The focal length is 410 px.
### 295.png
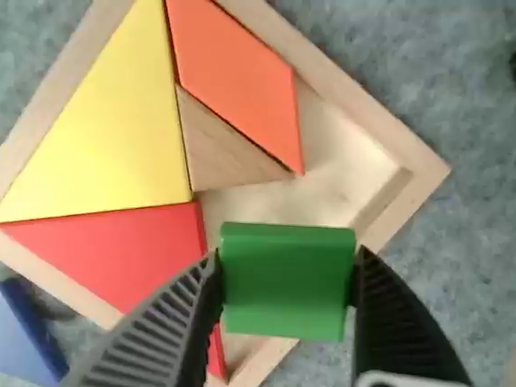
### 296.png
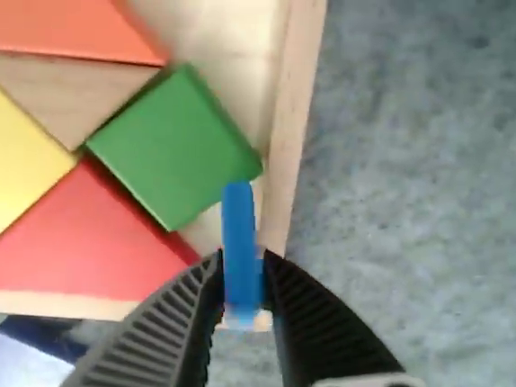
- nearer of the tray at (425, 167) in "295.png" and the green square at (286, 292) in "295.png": the green square
